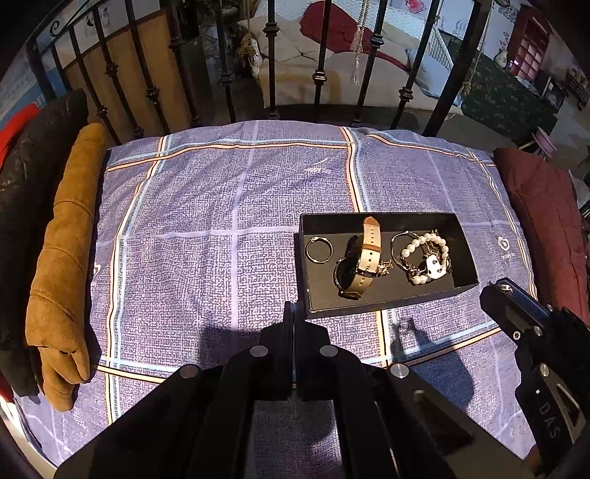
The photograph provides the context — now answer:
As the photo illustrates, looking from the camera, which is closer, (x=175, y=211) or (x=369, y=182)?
(x=175, y=211)

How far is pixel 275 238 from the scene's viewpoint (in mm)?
246

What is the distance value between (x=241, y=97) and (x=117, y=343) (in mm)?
1529

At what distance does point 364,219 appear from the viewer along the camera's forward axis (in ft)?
0.747

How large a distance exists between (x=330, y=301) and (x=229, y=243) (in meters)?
0.124

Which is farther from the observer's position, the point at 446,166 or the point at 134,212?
the point at 446,166

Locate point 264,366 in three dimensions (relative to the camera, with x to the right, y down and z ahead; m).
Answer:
(-0.011, 0.043, 0.075)

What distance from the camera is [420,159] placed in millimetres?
318

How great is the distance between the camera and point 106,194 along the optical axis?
0.265m

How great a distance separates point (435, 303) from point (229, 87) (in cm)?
60.8

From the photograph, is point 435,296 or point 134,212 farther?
point 134,212

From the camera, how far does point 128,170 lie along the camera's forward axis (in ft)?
0.934

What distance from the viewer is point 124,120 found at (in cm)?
47.9

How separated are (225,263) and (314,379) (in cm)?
18.0

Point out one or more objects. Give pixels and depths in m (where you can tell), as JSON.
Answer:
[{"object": "thin ring", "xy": [319, 251]}, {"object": "pearl bracelet", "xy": [424, 254]}, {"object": "tan-strapped watch", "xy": [363, 264], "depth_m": 0.182}, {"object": "black open box", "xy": [384, 304], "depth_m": 0.189}, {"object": "tan cushion", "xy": [63, 258]}]

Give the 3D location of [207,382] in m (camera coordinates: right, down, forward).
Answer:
(-0.031, 0.048, 0.066)

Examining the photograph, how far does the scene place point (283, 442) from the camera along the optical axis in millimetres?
148

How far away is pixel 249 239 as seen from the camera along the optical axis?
0.241 meters
